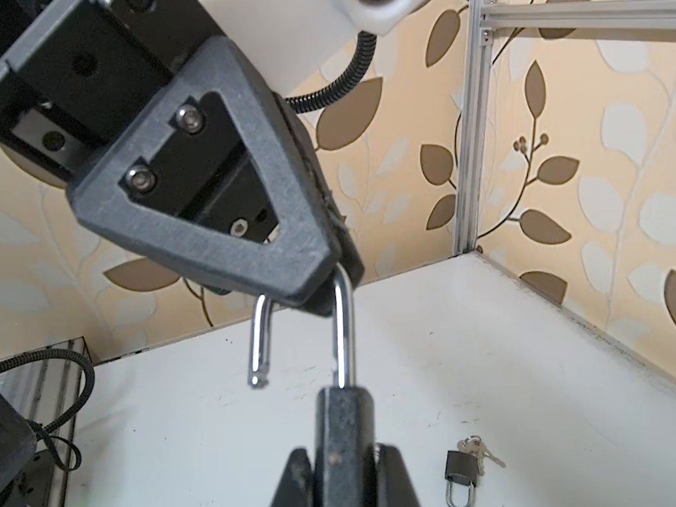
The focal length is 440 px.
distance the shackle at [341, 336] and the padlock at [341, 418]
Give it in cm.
roughly 1.5 cm

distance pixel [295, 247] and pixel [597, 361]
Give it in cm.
roughly 64.8 cm

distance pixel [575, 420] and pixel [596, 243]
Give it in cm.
roughly 26.7 cm

